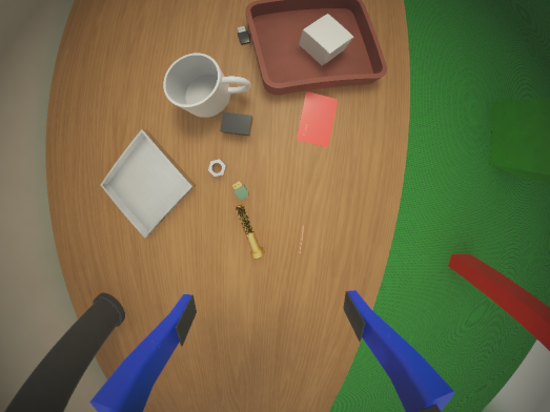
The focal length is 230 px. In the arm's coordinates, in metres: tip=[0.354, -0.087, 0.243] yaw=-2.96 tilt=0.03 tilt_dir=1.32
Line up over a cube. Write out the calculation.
Cube: at (325, 39)
Spot straight below the gripper: (269, 210)
Error right in the image ≈ 0.087 m
Error up in the image ≈ 0.274 m
Image right, in the arm's axes = (cos(yaw), sin(yaw)) = (cos(-2.96), sin(-2.96)) = (-0.984, -0.181)
Image up, in the arm's axes = (-sin(yaw), cos(yaw)) = (0.181, -0.984)
Move = error right × image right + error up × image up = 0.087 × (-0.984, -0.181) + 0.274 × (0.181, -0.984) = (-0.036, -0.285) m
Goal = tip + move = (0.354, -0.087) + (-0.036, -0.285) = (0.318, -0.372) m
Length of the move = √((-0.036)² + (-0.285)²) = 0.287 m
Lined up before moving (within 0.02 m)? 0.287 ≥ 0.02, so no
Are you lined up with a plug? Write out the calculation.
Plug: at (240, 190)
Spot straight below the gripper: (269, 210)
Error right in the image ≈ -0.046 m
Error up in the image ≈ 0.037 m
Image right, in the arm's axes = (cos(yaw), sin(yaw)) = (cos(-2.96), sin(-2.96)) = (-0.984, -0.181)
Image up, in the arm's axes = (-sin(yaw), cos(yaw)) = (0.181, -0.984)
Move = error right × image right + error up × image up = -0.046 × (-0.984, -0.181) + 0.037 × (0.181, -0.984) = (0.052, -0.028) m
Goal = tip + move = (0.354, -0.087) + (0.052, -0.028) = (0.406, -0.115) m
Length of the move = √(0.052² + (-0.028)²) = 0.059 m
Lined up (within 0.02 m)? 0.059 ≥ 0.02, so no
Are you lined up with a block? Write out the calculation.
Block: at (236, 124)
Spot straight below the gripper: (269, 210)
Error right in the image ≈ -0.047 m
Error up in the image ≈ 0.142 m
Image right, in the arm's axes = (cos(yaw), sin(yaw)) = (cos(-2.96), sin(-2.96)) = (-0.984, -0.181)
Image up, in the arm's axes = (-sin(yaw), cos(yaw)) = (0.181, -0.984)
Move = error right × image right + error up × image up = -0.047 × (-0.984, -0.181) + 0.142 × (0.181, -0.984) = (0.072, -0.131) m
Goal = tip + move = (0.354, -0.087) + (0.072, -0.131) = (0.426, -0.218) m
Length of the move = √(0.072² + (-0.131)²) = 0.149 m
Lined up (within 0.02 m)? 0.149 ≥ 0.02, so no
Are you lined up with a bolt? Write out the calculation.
Bolt: at (249, 232)
Spot straight below the gripper: (269, 210)
Error right in the image ≈ -0.032 m
Error up in the image ≈ -0.032 m
Image right, in the arm's axes = (cos(yaw), sin(yaw)) = (cos(-2.96), sin(-2.96)) = (-0.984, -0.181)
Image up, in the arm's axes = (-sin(yaw), cos(yaw)) = (0.181, -0.984)
Move = error right × image right + error up × image up = -0.032 × (-0.984, -0.181) + (-0.032) × (0.181, -0.984) = (0.026, 0.037) m
Goal = tip + move = (0.354, -0.087) + (0.026, 0.037) = (0.380, -0.050) m
Length of the move = √(0.026² + 0.037²) = 0.045 m
Lined up (within 0.02 m)? 0.045 ≥ 0.02, so no
